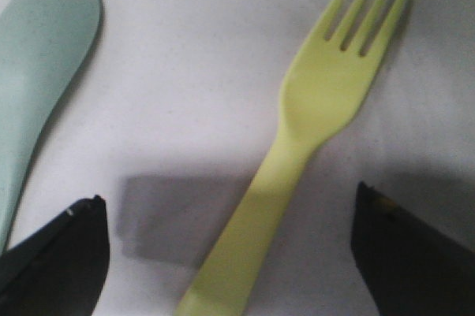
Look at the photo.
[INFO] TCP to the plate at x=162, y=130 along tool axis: 1.2 inches.
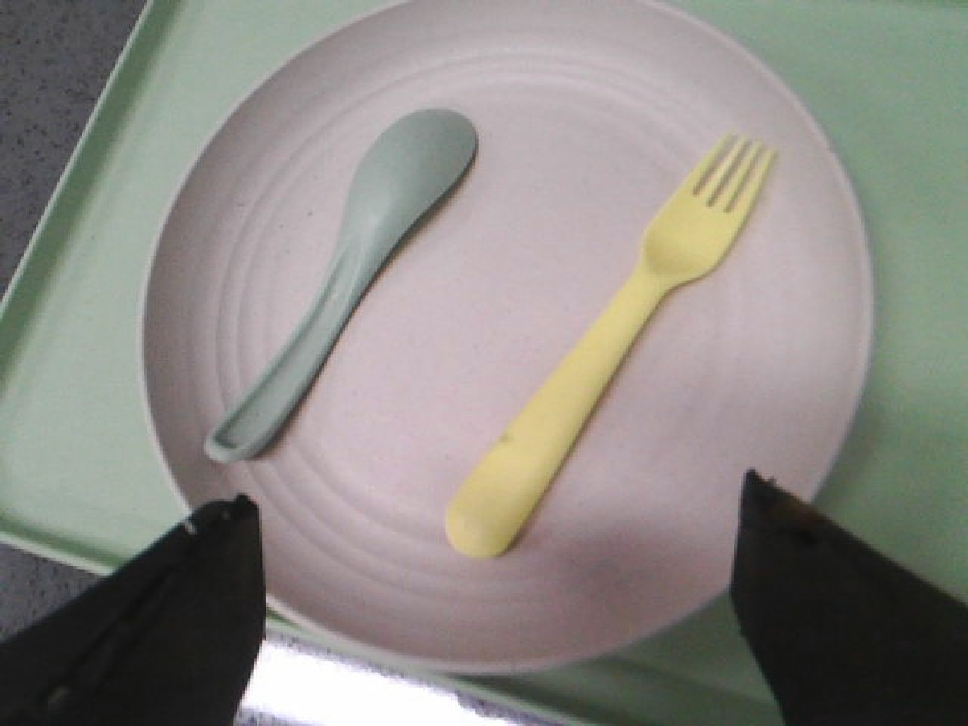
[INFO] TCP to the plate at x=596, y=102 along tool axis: 7.3 inches.
